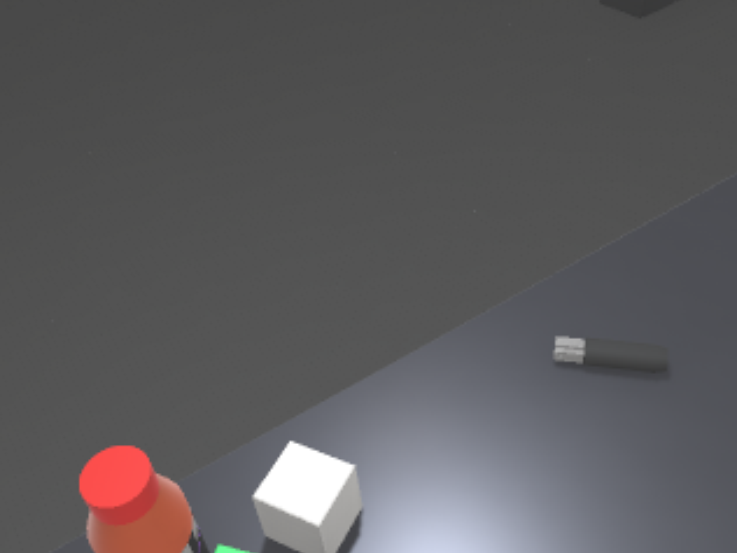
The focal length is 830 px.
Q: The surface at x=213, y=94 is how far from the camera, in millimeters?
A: Approximately 2100 millimeters
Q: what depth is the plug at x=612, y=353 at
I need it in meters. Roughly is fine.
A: Approximately 0.46 meters
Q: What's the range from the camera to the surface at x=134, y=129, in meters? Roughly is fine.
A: Approximately 2.02 meters
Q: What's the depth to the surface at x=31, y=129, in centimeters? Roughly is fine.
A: Approximately 208 centimeters
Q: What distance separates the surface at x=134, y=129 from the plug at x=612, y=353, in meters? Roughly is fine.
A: Approximately 1.76 meters
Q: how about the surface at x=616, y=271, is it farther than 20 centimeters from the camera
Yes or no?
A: Yes
